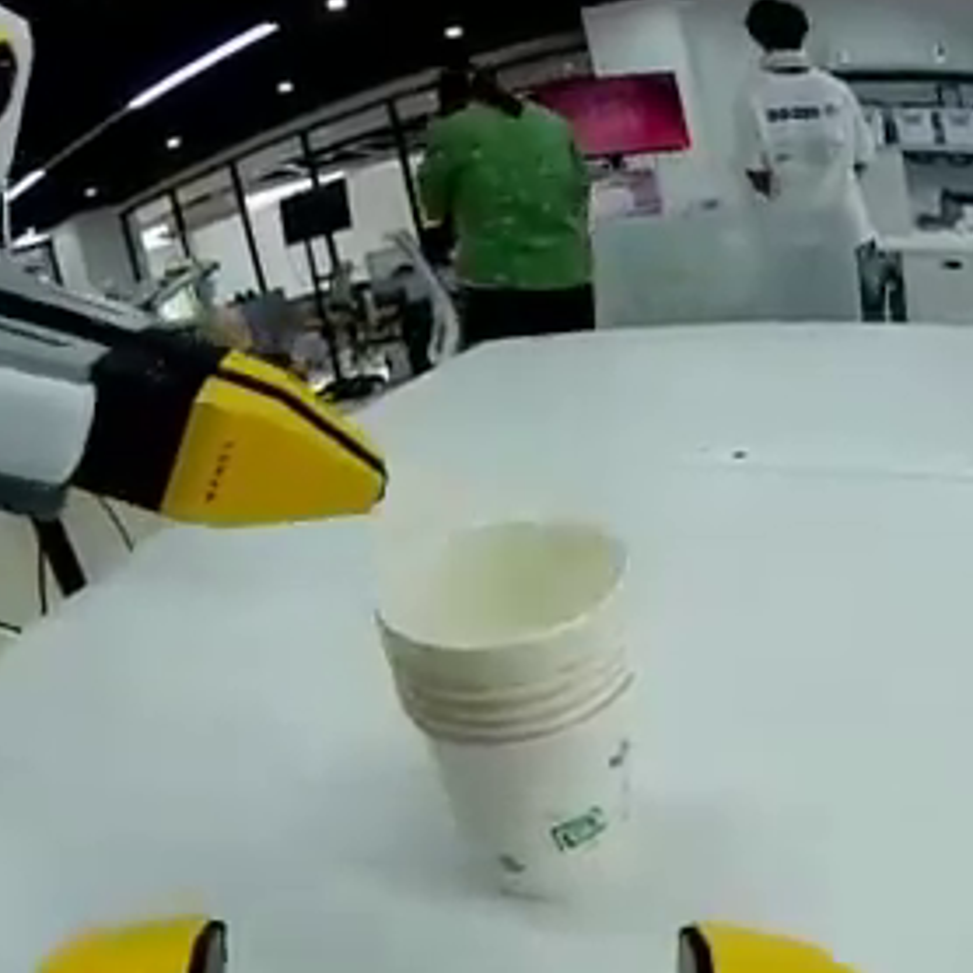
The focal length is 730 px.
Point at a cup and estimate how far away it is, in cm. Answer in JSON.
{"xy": [530, 638], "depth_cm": 18.4}
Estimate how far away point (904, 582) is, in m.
0.347
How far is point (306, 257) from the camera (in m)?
4.453
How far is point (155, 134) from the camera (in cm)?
434.7
